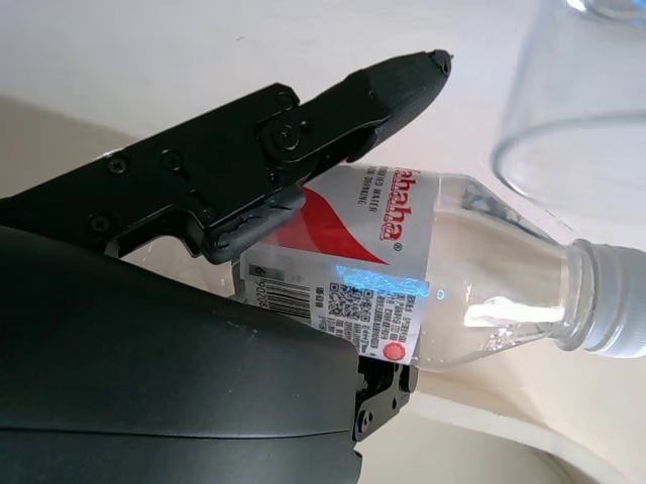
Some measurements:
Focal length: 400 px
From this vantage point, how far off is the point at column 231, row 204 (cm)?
Approx. 7.7 cm.

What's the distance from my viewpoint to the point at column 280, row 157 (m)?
Approx. 0.081 m.

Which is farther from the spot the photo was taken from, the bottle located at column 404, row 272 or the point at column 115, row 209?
The bottle located at column 404, row 272.

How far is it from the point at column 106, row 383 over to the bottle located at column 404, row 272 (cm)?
Approx. 6.3 cm.

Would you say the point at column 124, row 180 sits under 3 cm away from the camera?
No.

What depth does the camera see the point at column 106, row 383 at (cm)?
Approx. 5.1 cm.

